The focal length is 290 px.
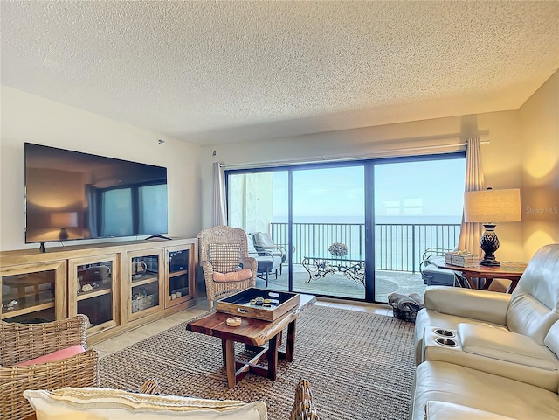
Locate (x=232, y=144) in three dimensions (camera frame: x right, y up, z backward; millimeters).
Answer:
(-770, 1072, -4719)

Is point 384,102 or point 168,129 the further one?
point 168,129

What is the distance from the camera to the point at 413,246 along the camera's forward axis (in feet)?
14.7

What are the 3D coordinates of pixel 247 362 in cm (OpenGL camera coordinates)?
(-25, -121, -227)

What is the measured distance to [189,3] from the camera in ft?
5.17

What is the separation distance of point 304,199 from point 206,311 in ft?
7.07

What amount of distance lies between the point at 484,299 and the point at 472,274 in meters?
0.70

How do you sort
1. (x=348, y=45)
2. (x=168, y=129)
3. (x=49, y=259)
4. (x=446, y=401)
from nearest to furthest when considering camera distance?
(x=446, y=401), (x=348, y=45), (x=49, y=259), (x=168, y=129)

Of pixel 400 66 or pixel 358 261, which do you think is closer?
pixel 400 66

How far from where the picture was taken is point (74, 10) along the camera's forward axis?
63.4 inches

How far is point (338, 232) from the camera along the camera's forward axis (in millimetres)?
4730

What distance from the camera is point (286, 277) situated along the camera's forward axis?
4.94m

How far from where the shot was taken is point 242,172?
4.84 m

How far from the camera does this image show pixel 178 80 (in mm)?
2473

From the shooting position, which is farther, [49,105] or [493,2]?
[49,105]

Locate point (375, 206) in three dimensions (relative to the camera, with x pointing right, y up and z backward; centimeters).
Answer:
(131, 4, -394)

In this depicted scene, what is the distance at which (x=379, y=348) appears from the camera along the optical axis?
2598 millimetres

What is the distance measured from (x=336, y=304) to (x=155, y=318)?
7.72 ft

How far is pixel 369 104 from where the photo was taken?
121 inches

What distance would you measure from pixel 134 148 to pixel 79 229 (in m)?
1.36

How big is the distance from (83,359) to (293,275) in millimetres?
3662

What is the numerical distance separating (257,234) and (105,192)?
247 cm

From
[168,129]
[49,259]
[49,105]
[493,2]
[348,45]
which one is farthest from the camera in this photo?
[168,129]
